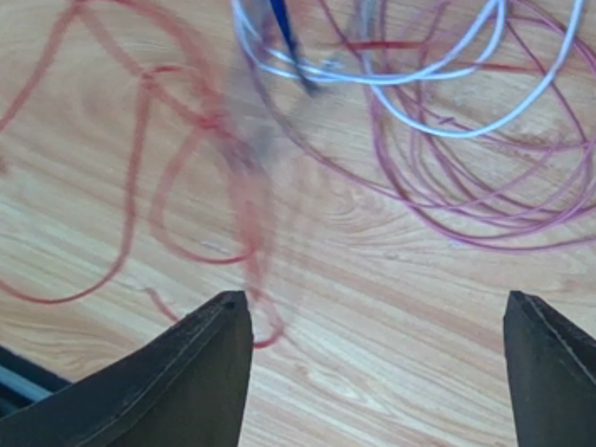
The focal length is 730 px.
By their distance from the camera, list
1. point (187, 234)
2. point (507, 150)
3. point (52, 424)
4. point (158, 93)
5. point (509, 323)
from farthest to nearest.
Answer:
1. point (187, 234)
2. point (158, 93)
3. point (507, 150)
4. point (509, 323)
5. point (52, 424)

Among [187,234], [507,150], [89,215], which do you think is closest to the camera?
[507,150]

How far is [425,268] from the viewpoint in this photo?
0.27 meters

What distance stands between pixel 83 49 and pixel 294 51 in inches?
4.13

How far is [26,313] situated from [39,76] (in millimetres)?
137

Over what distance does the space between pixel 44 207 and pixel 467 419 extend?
0.23 metres

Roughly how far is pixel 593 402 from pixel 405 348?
21.1 centimetres

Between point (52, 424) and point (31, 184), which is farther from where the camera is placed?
point (31, 184)

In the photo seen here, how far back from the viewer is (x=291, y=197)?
29.4cm

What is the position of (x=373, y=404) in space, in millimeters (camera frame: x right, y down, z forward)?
(33, 78, 311)

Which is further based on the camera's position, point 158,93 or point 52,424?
point 158,93

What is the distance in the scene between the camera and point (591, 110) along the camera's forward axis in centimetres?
22.3

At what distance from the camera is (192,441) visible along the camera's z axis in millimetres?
106

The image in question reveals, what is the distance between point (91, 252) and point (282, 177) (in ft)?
0.40

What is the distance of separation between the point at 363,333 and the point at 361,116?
3.62 inches

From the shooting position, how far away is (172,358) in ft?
0.35

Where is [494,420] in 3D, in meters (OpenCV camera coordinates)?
(0.079, 0.079, 0.283)

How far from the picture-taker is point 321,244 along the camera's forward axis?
0.968ft

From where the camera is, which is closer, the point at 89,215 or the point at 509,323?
the point at 509,323

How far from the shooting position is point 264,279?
0.32 metres

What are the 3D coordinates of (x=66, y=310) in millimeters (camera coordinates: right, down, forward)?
(-119, 45, 391)

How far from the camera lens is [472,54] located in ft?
0.78

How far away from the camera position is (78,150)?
345 millimetres
